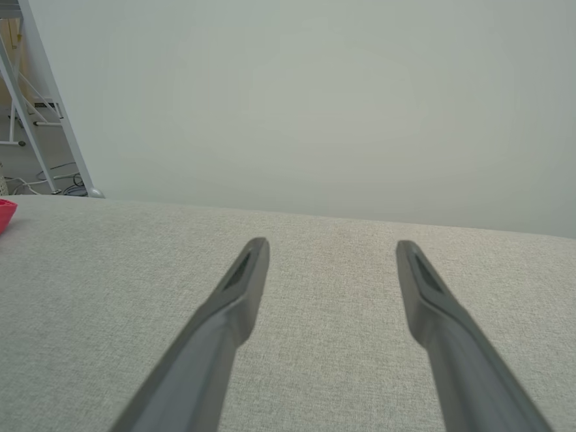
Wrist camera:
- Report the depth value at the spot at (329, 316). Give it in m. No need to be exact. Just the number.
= 0.29
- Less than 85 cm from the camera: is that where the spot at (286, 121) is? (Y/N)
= Y
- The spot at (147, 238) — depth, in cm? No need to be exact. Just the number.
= 42
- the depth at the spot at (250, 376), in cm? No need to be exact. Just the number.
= 24
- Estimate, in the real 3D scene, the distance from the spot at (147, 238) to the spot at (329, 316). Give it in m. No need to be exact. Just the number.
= 0.26
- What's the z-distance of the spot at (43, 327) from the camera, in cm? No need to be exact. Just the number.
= 30
